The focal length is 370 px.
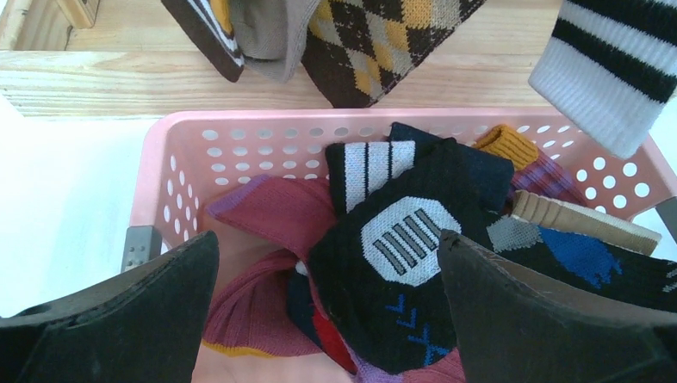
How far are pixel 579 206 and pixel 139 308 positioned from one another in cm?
24.8

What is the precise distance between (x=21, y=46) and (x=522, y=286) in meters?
0.33

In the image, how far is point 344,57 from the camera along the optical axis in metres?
0.19

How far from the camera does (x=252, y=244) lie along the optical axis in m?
0.24

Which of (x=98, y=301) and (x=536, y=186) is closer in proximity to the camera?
(x=98, y=301)

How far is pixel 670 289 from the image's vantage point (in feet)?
0.62

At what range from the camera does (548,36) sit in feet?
1.32

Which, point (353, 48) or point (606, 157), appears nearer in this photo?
point (353, 48)

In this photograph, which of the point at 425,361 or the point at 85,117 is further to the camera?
the point at 85,117

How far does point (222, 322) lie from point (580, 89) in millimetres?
207

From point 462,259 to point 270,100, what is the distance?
0.21 meters

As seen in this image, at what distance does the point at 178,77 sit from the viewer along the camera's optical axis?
10.00 inches

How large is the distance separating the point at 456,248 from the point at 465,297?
17mm

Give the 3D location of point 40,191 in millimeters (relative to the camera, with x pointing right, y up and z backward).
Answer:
(-203, 0, -246)

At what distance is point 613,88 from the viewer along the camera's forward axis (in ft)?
0.50

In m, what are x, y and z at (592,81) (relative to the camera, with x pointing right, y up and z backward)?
(0.109, 0.048, -0.161)

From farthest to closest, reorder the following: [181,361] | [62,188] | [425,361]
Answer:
[62,188] → [425,361] → [181,361]

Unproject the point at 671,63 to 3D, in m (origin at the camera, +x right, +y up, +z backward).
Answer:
(0.116, 0.045, -0.131)

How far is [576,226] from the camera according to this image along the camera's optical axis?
227 mm

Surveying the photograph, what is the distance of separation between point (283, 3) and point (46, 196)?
0.680 ft

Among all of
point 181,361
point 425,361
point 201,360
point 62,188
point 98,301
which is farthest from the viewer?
point 62,188

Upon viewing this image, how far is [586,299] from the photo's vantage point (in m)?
0.08

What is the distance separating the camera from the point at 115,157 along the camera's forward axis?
0.26 metres
